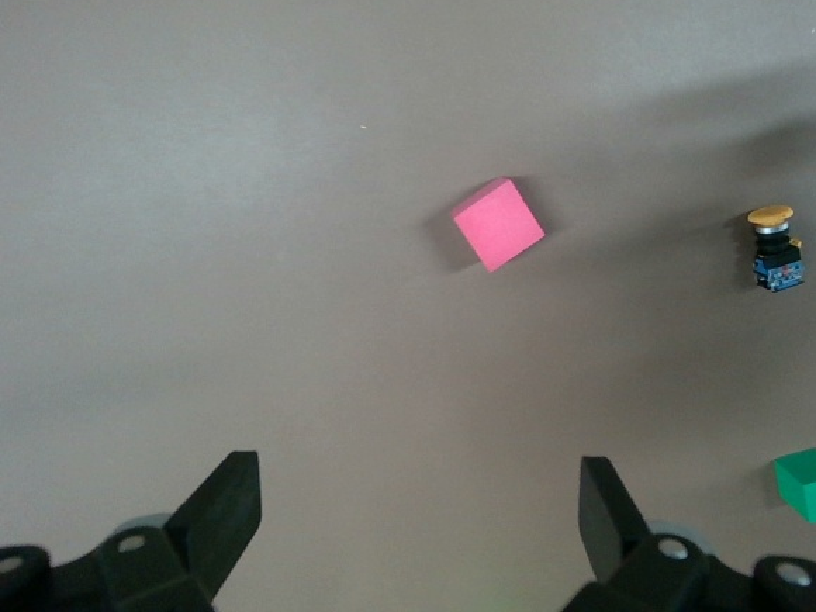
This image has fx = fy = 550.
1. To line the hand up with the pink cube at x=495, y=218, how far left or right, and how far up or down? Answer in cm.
right 4.6 cm and up 8.8 cm
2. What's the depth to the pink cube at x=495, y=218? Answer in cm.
47.4 cm
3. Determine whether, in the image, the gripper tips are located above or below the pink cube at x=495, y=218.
below
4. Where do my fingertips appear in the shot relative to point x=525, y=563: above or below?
above
